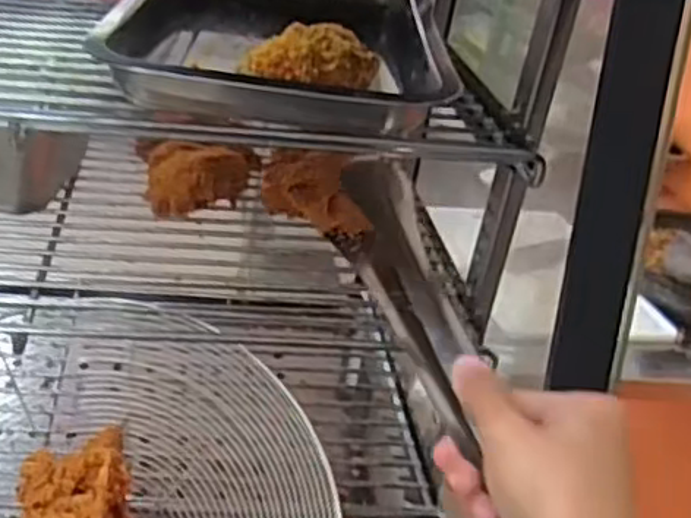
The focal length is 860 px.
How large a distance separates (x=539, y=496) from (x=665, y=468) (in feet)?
4.54

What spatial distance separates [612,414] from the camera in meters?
0.38

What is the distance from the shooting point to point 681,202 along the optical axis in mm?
1836

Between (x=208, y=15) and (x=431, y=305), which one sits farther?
(x=208, y=15)

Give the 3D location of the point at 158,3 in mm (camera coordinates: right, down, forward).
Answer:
(-143, -197, 642)

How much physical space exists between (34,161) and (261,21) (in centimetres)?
20.8

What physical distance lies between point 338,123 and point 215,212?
0.627ft

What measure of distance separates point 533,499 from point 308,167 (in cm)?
28.3

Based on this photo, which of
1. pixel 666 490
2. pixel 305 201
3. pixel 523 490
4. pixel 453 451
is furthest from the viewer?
pixel 666 490

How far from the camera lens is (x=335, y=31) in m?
0.55

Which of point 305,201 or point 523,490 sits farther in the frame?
point 305,201

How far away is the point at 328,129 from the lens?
1.570 feet

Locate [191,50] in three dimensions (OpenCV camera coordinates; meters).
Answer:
(-0.105, -0.142, 0.572)

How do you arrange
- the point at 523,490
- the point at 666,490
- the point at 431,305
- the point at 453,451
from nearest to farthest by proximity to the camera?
the point at 523,490 → the point at 453,451 → the point at 431,305 → the point at 666,490

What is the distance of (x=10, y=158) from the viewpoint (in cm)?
56.0

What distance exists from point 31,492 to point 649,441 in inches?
54.08

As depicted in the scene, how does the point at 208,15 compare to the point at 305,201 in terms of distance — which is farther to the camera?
the point at 208,15

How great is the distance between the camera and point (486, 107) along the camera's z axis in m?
0.56

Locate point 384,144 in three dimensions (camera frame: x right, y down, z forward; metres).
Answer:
(0.021, -0.066, 0.495)

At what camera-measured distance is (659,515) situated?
162.0 centimetres

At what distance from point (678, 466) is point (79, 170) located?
1.28m

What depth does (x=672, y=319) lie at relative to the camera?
1287 millimetres

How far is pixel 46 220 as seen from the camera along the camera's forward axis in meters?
0.59
